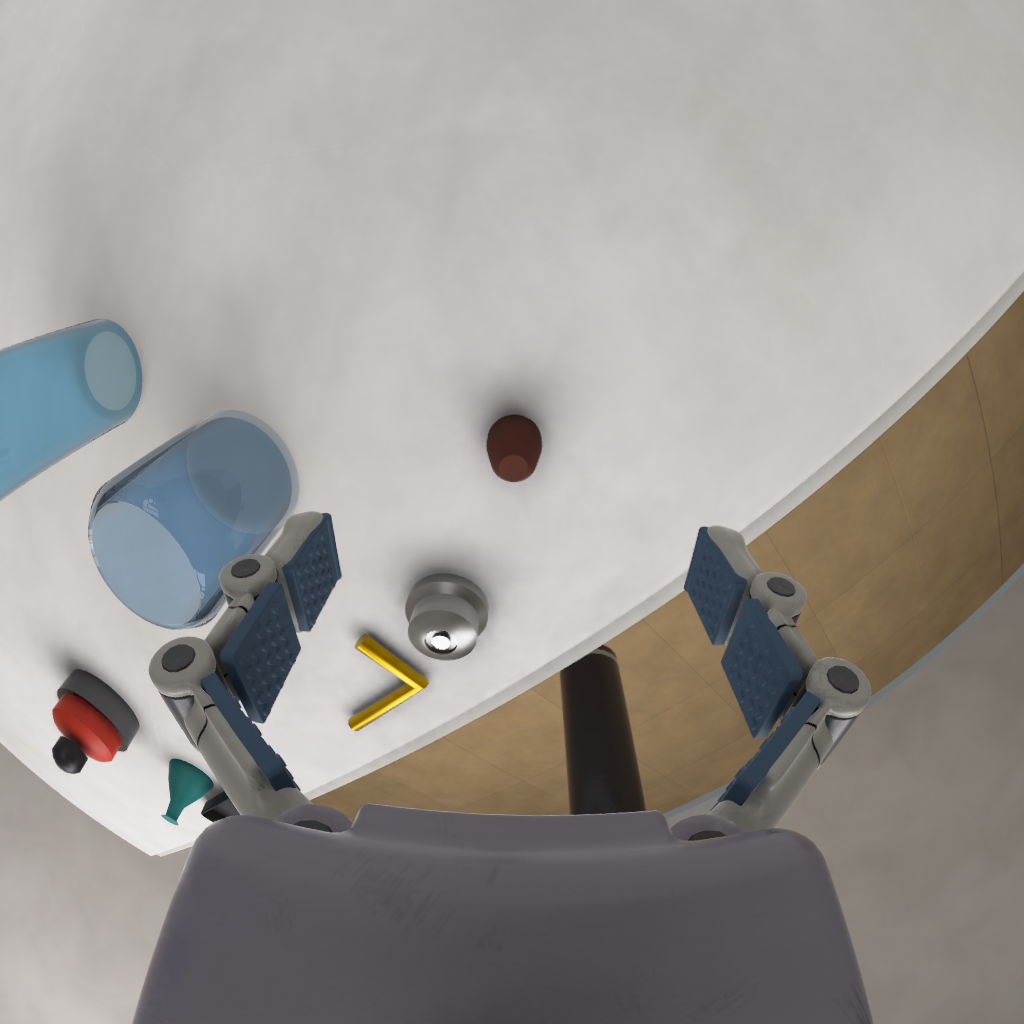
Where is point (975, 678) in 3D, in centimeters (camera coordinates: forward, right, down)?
(131.8, 200.8, 72.1)

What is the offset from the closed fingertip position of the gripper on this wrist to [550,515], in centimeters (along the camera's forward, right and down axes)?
(10.9, 1.9, -1.0)

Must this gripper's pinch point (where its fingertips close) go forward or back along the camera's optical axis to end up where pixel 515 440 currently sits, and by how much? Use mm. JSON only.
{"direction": "forward", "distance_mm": 62}

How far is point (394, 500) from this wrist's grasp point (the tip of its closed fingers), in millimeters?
124

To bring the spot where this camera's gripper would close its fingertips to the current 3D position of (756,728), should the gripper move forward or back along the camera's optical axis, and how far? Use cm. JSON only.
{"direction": "back", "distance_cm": 4.8}

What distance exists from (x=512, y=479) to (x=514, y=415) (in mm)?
37

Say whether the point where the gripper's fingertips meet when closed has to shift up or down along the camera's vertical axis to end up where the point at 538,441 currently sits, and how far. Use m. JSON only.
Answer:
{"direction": "up", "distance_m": 0.043}

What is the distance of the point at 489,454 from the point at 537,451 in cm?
2.1

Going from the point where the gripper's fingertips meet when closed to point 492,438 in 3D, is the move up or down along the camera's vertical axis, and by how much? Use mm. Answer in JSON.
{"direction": "up", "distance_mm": 44}

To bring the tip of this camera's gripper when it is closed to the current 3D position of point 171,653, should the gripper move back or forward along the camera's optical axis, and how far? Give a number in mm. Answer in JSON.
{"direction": "back", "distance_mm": 62}

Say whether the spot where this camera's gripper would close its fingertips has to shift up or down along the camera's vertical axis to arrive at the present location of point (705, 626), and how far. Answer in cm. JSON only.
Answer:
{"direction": "down", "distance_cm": 2.1}

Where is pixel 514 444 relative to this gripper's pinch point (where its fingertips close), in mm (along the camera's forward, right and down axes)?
(61, 0, -39)

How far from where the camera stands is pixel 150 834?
0.591m

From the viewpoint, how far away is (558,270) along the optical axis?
0.627ft

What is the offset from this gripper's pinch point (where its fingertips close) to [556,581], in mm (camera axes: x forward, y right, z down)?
(129, 24, 28)

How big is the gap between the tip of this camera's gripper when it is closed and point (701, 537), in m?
0.054

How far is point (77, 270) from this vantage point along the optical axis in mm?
176

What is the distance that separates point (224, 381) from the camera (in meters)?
0.214

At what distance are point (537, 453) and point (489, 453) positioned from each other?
0.021 meters

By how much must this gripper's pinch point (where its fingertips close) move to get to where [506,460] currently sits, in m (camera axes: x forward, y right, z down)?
(0.058, -0.003, -0.033)
